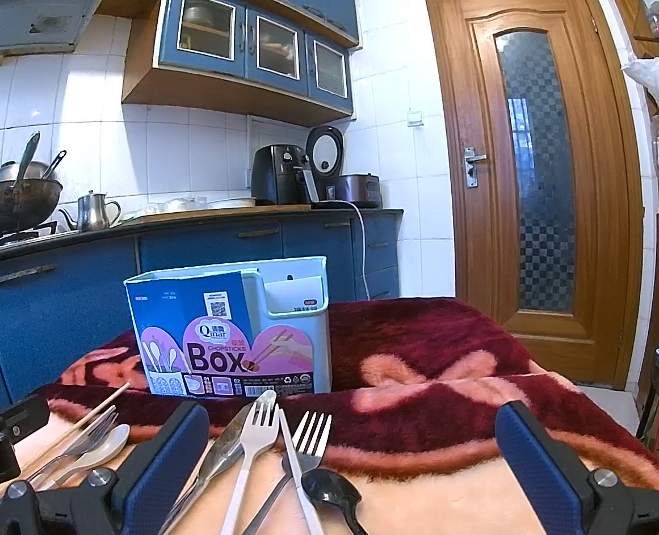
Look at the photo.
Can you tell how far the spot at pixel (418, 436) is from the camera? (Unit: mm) About 204 millimetres
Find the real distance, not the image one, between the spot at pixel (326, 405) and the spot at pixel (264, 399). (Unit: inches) About 1.9 inches
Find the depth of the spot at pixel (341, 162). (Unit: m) About 1.797 metres
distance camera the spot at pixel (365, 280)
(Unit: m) About 1.462 metres
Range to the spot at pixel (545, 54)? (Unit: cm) About 109.9 centimetres
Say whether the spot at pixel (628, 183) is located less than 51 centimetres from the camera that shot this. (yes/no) No
